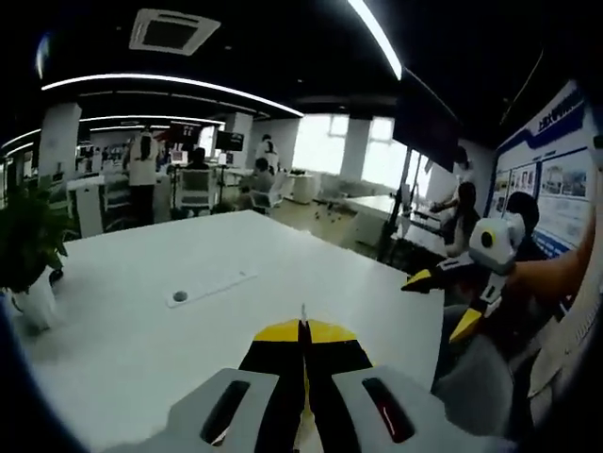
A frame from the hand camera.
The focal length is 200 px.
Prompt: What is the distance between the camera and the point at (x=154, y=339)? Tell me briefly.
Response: About 0.27 metres from the camera.

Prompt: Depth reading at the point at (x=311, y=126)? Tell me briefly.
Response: Somewhere near 5.38 metres.

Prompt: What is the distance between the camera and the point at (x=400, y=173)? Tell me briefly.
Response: Somewhere near 4.29 metres.

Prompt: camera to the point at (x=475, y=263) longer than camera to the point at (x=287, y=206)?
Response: No

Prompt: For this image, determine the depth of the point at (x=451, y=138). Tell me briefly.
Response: 0.82 metres or so.

